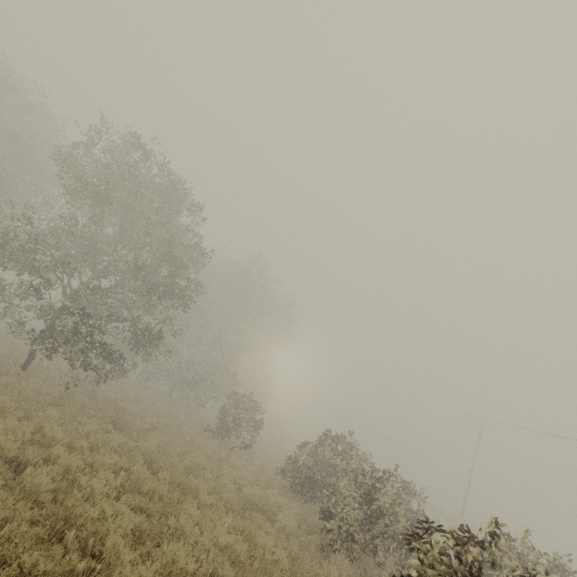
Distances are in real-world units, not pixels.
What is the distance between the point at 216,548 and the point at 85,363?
26.9 feet

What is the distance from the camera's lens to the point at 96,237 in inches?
528

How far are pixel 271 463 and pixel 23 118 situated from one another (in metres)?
27.2

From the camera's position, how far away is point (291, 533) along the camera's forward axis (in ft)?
29.3

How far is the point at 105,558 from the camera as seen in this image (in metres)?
4.48

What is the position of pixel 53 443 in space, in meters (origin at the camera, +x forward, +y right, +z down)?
(7.51, -5.95, 3.92)

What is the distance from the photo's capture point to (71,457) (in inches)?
262

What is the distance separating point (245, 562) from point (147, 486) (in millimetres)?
2752

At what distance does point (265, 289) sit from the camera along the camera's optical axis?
3218cm

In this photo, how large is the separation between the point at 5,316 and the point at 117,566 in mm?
12233

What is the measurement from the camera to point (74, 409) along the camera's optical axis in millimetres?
10830

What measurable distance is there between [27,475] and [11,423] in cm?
169

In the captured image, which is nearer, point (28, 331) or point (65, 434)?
point (65, 434)

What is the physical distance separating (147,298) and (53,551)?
11534 millimetres

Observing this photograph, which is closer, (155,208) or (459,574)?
(459,574)

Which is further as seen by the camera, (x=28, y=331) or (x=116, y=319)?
(x=116, y=319)

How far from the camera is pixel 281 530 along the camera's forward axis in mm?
8884

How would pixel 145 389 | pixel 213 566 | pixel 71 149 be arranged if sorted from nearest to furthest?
pixel 213 566 → pixel 71 149 → pixel 145 389

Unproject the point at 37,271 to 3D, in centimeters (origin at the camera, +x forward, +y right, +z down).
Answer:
(1160, -982, -66)

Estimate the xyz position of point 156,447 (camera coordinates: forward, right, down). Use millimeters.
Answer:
(10992, -4901, 5887)

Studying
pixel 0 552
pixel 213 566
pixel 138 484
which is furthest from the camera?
pixel 138 484

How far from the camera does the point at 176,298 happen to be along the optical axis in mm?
14376

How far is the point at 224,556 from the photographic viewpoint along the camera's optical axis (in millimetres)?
6123
